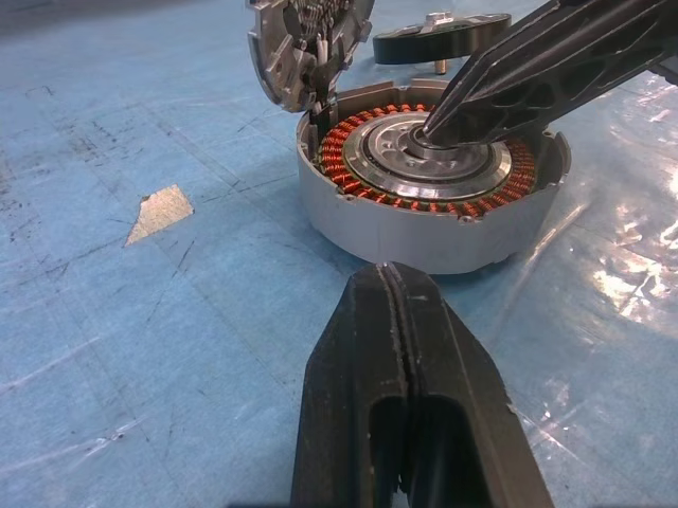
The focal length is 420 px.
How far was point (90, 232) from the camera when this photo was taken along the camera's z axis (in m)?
0.161

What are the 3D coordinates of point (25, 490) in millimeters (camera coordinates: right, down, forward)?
(-72, 54, 96)

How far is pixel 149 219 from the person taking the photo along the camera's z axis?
167 millimetres

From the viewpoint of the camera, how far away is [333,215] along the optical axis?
0.439ft

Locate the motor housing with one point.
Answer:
(425,186)

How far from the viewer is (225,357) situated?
0.396ft

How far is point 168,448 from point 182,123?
0.576 ft

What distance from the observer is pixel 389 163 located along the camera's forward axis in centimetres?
14.2

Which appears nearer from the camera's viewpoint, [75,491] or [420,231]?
[75,491]

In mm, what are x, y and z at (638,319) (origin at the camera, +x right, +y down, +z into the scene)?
(94, 20, 130)

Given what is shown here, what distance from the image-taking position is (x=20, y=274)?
0.145m

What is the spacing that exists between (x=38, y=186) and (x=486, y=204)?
188mm

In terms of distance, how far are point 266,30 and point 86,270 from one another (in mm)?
102

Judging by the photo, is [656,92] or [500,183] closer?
[500,183]

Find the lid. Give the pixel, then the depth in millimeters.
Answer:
(307, 47), 143 millimeters

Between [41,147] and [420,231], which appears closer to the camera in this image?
[420,231]

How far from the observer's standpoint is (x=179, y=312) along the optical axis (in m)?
0.132

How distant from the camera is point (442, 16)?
0.255 metres

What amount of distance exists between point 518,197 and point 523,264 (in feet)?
0.082
